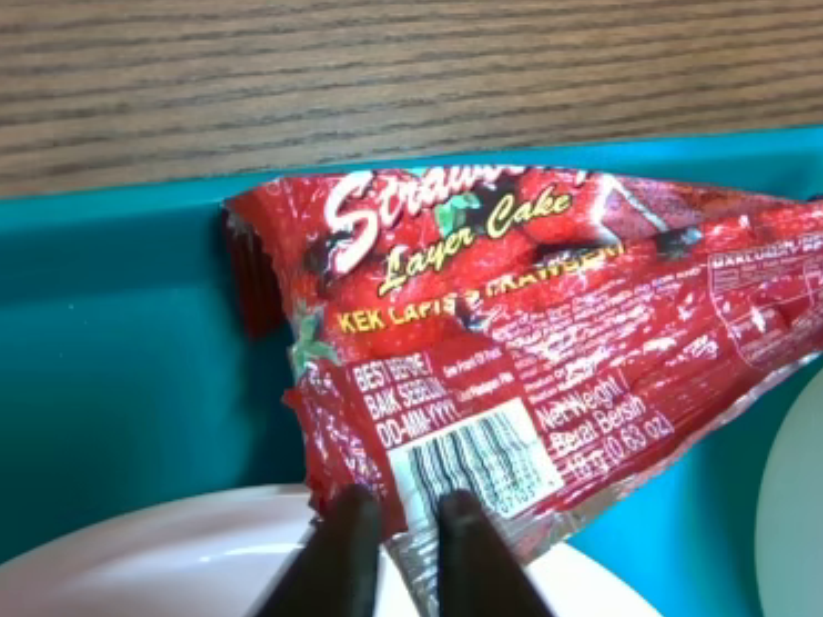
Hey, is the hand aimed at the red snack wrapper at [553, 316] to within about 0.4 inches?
no
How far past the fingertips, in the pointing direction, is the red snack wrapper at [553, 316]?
38 millimetres
